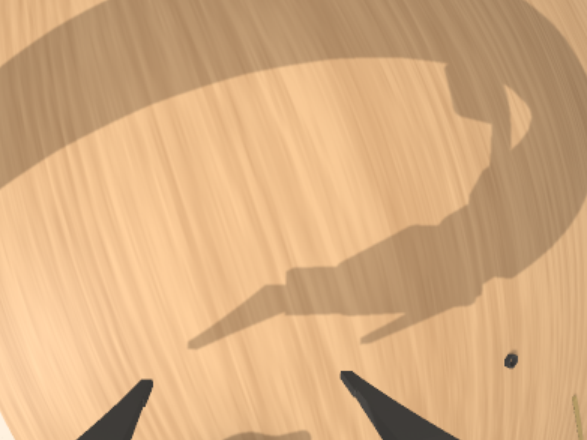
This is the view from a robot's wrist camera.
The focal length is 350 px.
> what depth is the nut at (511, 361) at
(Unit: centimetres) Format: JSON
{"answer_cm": 20.7}
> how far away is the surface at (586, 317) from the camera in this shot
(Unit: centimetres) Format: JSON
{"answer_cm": 22.5}
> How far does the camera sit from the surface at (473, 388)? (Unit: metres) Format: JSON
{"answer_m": 0.201}
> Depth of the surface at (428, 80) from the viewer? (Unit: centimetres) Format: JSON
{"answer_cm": 19.9}
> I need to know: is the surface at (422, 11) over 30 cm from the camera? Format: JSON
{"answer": false}
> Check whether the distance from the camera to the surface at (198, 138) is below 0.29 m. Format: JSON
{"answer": true}
